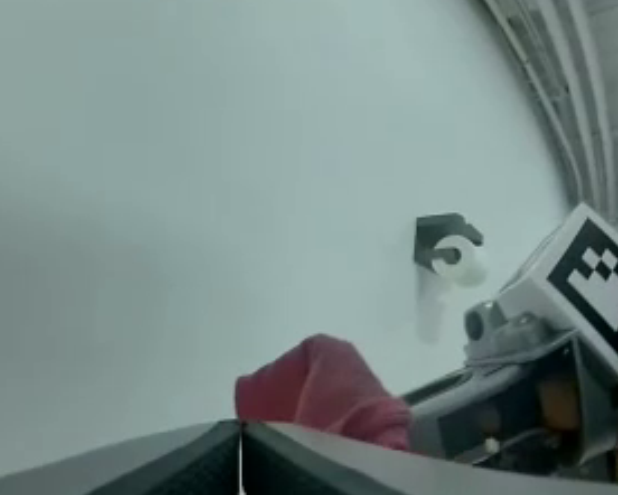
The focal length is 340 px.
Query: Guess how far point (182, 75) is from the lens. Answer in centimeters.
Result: 37.6 cm
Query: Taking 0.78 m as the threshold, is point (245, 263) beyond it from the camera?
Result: no
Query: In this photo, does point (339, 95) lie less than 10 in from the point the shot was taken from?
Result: no
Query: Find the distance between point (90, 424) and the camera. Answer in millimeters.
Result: 273 mm
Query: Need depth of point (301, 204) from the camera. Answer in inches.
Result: 19.8 in
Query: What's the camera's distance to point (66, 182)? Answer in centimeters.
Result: 27.6 cm
